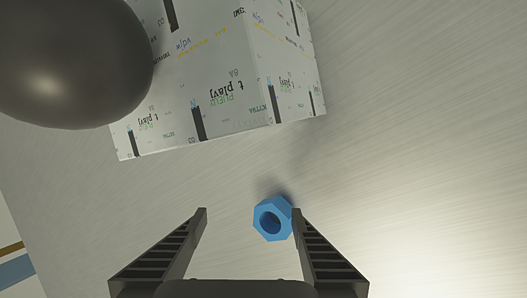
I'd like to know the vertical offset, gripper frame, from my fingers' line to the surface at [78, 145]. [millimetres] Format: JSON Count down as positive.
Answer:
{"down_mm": -5}
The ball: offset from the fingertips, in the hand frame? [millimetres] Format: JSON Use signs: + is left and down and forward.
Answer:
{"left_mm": 43, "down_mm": -94, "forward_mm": -76}
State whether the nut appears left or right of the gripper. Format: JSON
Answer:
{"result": "right"}
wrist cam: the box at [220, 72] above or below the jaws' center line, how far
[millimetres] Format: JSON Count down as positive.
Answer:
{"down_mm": -93}
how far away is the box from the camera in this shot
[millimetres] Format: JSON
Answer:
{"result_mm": 82}
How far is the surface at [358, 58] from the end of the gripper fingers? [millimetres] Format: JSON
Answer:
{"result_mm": 131}
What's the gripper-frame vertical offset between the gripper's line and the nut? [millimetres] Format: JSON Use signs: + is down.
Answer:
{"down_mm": 26}
